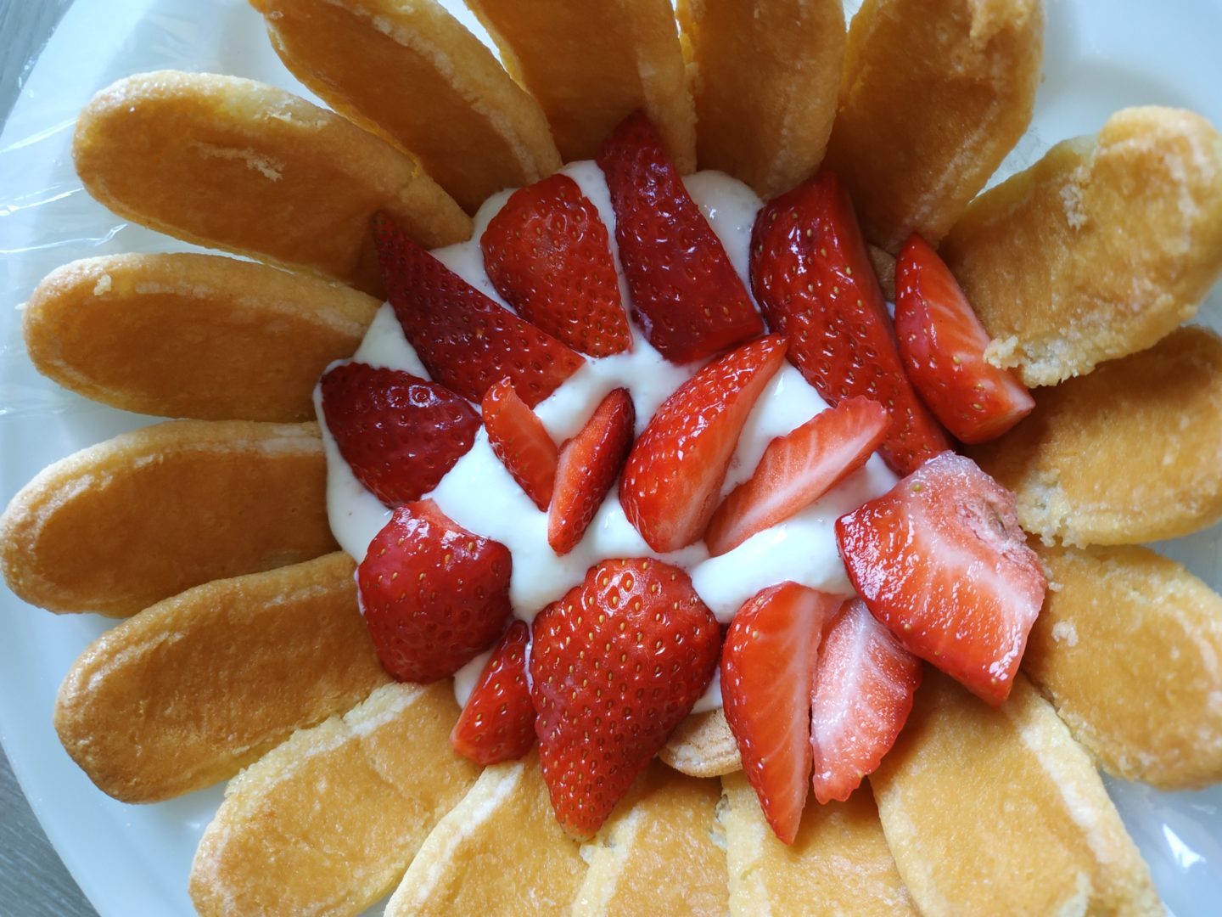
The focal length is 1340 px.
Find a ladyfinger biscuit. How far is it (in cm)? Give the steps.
Pixel: (255, 172)
Edge pixels: (80, 125), (468, 231)
Size in the image = √((468 - 80)² + (231 - 125)²) = 402 px
Physical size ≈ 7.5 cm
Distance from the camera = focal length × physical size / size in the image = 1340 × 7.5 / 402 = 25.0 cm
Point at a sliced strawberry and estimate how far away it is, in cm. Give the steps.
Pixel: (838, 312)
Edge pixels: (779, 197), (916, 466)
Size in the image = √((916 - 779)² + (466 - 197)²) = 302 px
Physical size ≈ 5.8 cm
Distance from the camera = focal length × physical size / size in the image = 1340 × 5.8 / 302 = 25.7 cm
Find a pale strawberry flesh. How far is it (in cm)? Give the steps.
Pixel: (949, 572)
Edge pixels: (899, 482), (1010, 688)
Size in the image = √((1010 - 899)² + (688 - 482)²) = 234 px
Physical size ≈ 4.3 cm
Distance from the camera = focal length × physical size / size in the image = 1340 × 4.3 / 234 = 24.6 cm
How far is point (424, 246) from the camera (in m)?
0.277
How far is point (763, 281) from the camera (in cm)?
26.5
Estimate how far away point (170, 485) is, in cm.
26.1
